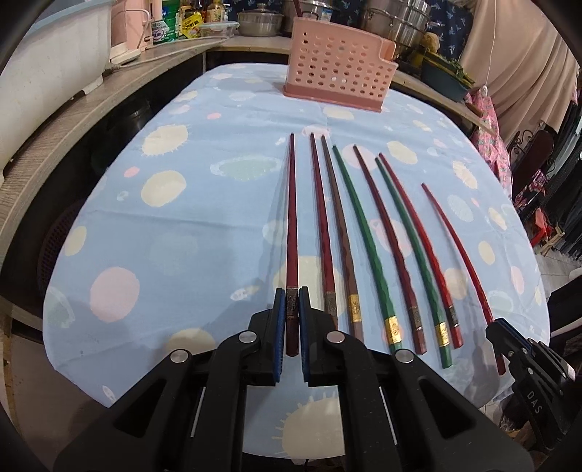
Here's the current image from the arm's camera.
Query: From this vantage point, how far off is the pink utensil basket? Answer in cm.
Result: 29.7
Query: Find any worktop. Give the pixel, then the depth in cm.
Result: x=181, y=217, 17.2 cm
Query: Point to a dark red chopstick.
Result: x=291, y=225
